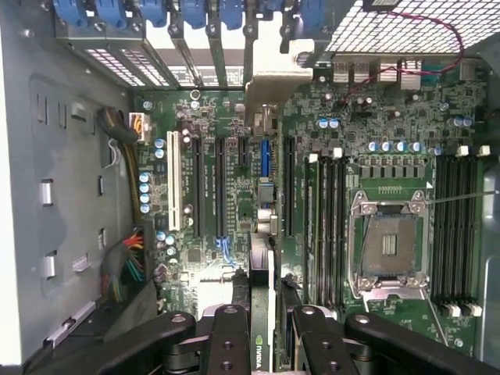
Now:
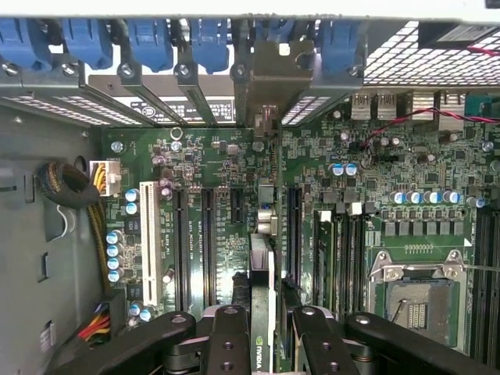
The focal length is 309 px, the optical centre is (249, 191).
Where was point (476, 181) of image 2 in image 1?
[435, 135]
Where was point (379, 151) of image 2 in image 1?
[356, 110]
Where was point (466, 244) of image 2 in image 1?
[428, 186]
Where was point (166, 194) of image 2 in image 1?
[187, 141]
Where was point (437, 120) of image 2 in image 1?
[399, 81]
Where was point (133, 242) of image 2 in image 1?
[160, 182]
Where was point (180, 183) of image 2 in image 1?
[197, 135]
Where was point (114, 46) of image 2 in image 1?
[167, 12]
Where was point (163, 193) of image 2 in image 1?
[185, 140]
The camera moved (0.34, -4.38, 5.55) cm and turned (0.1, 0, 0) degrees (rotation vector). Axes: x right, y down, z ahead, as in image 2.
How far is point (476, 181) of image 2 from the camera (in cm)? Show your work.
In image 1: (435, 135)
Lens distortion: small
With the camera's turn undone = (435, 135) rotated by (-0.1, 0, 0) degrees = (435, 136)
Shift in y = 136 - 181 = -45 px
Pixels from centre = 136 - 191 = -55 px
Depth = (focal length * move down - pixels from centre * move ahead) / shift = (309 * (-4.38) - (-55) * 5.55) / (-45) = (-1353.42 - (-305.25)) / (-45) = -1048.17 / (-45) = 23.3 cm
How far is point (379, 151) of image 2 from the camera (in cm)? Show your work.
In image 1: (356, 110)
Lens distortion: small
With the camera's turn undone = (356, 110) rotated by (-0.1, 0, 0) degrees = (356, 111)
Shift in y = 111 - 151 = -40 px
Pixels from centre = 111 - 191 = -80 px
Depth = (focal length * move down - pixels from centre * move ahead) / shift = (309 * (-4.38) - (-80) * 5.55) / (-40) = (-1353.42 - (-444)) / (-40) = -909.42 / (-40) = 22.7 cm
